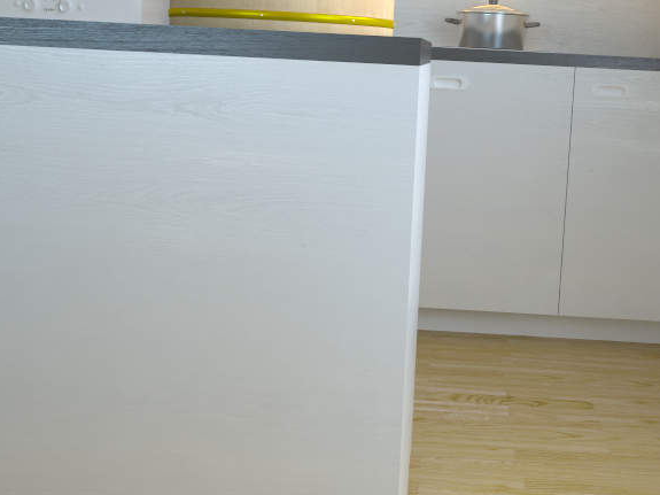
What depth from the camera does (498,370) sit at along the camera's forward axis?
3.04 metres

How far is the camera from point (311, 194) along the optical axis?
58.7 inches

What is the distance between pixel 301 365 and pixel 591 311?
1.96 m

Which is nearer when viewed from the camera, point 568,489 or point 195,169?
point 195,169

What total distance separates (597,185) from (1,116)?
2144 millimetres

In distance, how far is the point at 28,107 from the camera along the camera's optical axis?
1517 mm

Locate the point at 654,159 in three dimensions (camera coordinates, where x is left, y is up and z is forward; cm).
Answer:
(-104, 28, 316)

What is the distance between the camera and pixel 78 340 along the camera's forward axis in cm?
158

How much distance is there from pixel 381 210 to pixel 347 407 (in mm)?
302

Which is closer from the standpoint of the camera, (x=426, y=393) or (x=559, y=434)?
(x=559, y=434)

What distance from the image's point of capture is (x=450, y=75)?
3195 mm

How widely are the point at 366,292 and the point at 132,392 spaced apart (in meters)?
0.39

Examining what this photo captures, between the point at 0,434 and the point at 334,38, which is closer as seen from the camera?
the point at 334,38

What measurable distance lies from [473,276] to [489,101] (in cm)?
57

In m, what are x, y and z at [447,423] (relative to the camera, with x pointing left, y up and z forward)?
(-0.30, -0.45, 2.60)

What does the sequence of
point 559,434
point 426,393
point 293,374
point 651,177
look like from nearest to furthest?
point 293,374 → point 559,434 → point 426,393 → point 651,177

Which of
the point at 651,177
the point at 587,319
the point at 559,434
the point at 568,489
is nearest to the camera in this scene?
the point at 568,489

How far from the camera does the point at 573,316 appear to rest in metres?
3.38

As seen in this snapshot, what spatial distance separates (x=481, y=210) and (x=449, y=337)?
44cm

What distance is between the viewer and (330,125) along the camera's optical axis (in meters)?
1.47

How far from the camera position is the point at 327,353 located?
1532 mm

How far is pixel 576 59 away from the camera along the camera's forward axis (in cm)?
314

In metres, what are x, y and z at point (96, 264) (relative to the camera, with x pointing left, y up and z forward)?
(0.34, -0.02, 1.55)
